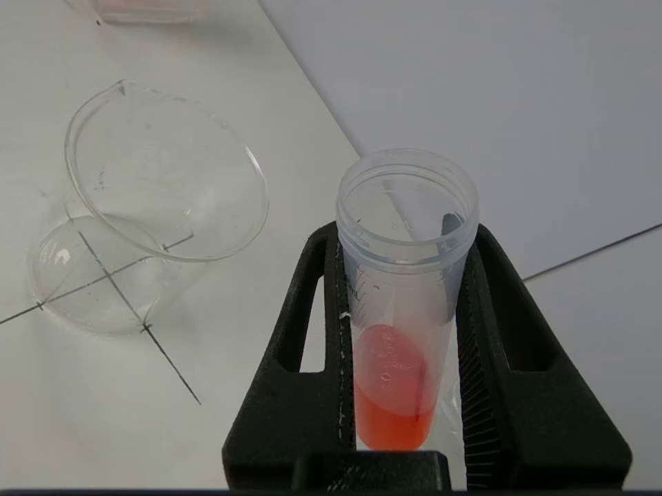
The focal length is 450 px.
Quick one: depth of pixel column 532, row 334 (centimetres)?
8.7 cm
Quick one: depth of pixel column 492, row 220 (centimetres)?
39.6 cm
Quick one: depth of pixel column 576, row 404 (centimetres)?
7.0 cm
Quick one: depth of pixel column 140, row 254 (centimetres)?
26.7 cm
